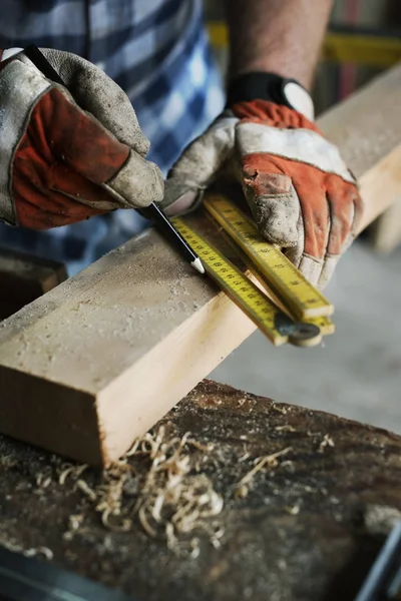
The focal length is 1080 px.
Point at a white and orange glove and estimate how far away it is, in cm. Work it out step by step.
Pixel: (277, 182)
Edge pixels: (207, 132), (355, 234)
Apparent size = √((355 - 207)² + (234 - 132)²) = 180 px
Actual size ≈ 11.5 cm
Depth = focal length · actual size / apparent size = 1080 · 11.5 / 180 = 69.0 cm
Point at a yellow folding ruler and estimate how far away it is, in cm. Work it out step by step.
Pixel: (267, 272)
Edge pixels: (205, 198), (319, 341)
Apparent size = √((319 - 205)² + (341 - 198)²) = 183 px
Actual size ≈ 10.4 cm
Depth = focal length · actual size / apparent size = 1080 · 10.4 / 183 = 61.4 cm
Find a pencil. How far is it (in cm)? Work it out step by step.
Pixel: (152, 206)
Edge pixels: (28, 46), (203, 272)
Apparent size = √((203 - 28)² + (272 - 46)²) = 286 px
Actual size ≈ 17.5 cm
Depth = focal length · actual size / apparent size = 1080 · 17.5 / 286 = 66.1 cm
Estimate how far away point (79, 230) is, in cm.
87.5
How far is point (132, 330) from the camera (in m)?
0.591
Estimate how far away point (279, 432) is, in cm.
58.8
